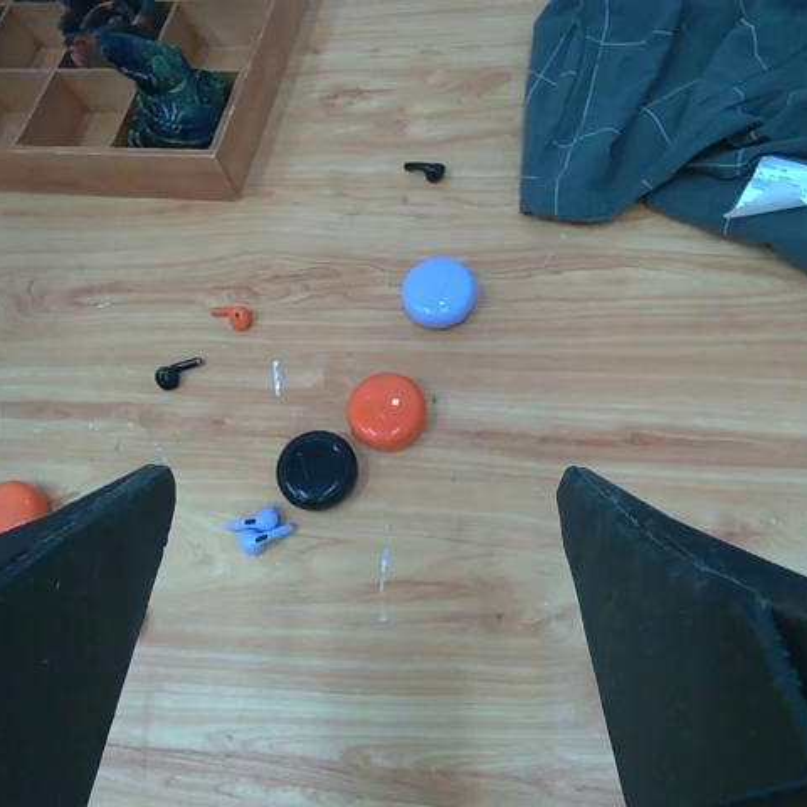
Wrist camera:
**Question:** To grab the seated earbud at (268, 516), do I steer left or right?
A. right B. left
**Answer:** B. left

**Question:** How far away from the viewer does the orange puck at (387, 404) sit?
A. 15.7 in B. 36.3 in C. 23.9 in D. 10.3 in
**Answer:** A. 15.7 in

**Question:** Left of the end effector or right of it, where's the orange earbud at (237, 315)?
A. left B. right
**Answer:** A. left

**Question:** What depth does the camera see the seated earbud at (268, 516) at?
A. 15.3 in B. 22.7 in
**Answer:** A. 15.3 in

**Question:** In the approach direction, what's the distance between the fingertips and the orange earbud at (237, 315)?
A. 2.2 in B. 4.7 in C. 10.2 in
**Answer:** C. 10.2 in

